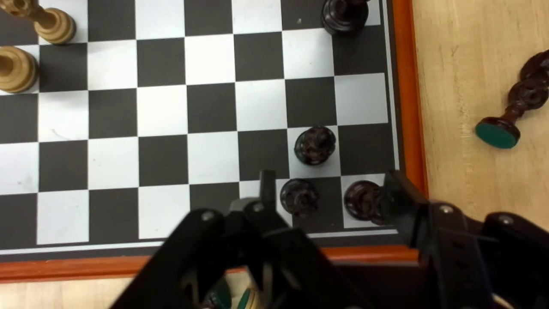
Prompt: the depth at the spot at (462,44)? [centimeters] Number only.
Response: 27.2

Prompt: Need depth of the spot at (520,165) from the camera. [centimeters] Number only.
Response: 26.5

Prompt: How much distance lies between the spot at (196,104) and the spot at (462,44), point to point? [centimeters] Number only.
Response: 23.3

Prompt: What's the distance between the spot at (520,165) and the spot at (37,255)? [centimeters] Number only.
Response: 40.0

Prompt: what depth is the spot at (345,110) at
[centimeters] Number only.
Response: 25.0

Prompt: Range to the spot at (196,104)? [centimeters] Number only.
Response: 25.3

